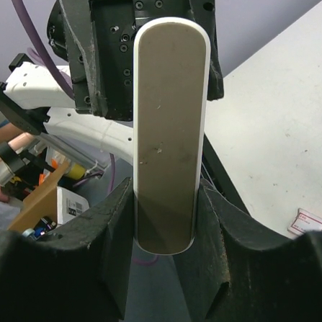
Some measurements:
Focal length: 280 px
The stapler @ column 169, row 120 — how wide is it in reality in inches? A rough figure will do. Leave out the unit.
1

Need to know how long the stapler @ column 169, row 120 is before moving on. Report lengths in inches. A rough figure will do. Leave out the unit.
4

